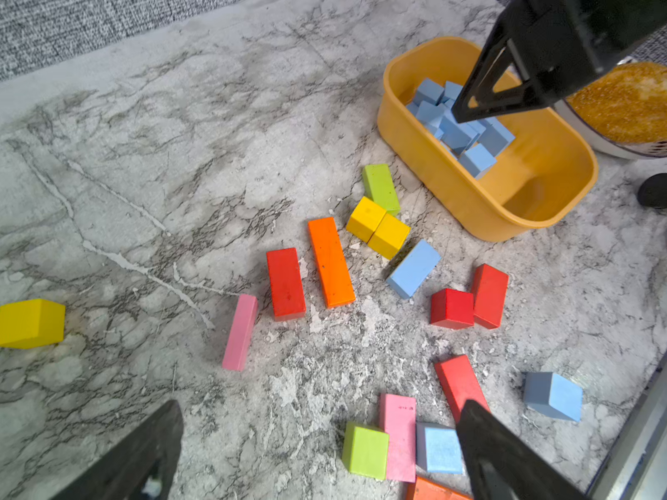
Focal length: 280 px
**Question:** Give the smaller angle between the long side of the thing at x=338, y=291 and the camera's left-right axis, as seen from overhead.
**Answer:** 75 degrees

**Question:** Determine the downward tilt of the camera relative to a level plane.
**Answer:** 66 degrees

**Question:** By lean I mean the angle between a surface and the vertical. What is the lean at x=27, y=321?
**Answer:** 87 degrees

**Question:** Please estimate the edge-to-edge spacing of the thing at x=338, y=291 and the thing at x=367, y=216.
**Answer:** 15 millimeters

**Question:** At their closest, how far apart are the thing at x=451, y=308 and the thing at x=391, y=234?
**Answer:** 54 millimeters

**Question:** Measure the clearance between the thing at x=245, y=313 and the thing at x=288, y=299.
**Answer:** 13 millimeters

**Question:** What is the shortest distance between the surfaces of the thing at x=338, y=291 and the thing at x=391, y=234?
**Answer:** 33 millimeters

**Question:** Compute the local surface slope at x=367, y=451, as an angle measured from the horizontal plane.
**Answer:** 1 degree

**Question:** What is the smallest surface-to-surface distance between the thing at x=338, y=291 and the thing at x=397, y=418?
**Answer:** 78 millimeters

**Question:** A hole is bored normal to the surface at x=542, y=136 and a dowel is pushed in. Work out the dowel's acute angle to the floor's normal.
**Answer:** 83 degrees

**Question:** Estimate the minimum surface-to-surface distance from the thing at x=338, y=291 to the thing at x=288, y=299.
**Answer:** 23 millimeters

